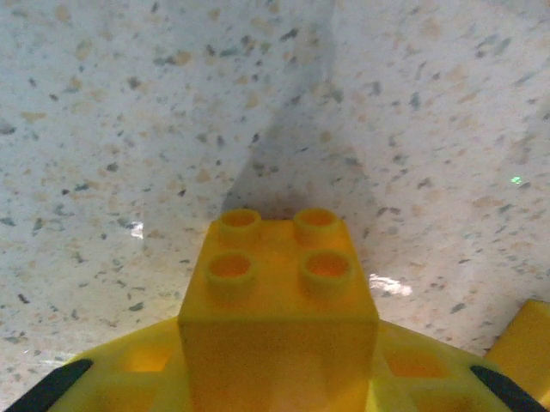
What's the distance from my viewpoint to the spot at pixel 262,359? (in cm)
Approximately 6.3 centimeters
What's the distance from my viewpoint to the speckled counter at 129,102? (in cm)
Approximately 6.7 centimeters
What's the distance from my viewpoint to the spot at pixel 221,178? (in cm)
Approximately 7.5 centimeters
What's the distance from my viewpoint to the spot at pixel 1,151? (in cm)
Approximately 6.9 centimeters
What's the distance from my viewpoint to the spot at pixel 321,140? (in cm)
Approximately 7.3 centimeters
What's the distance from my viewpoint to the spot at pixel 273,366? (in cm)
Approximately 6.4 centimeters
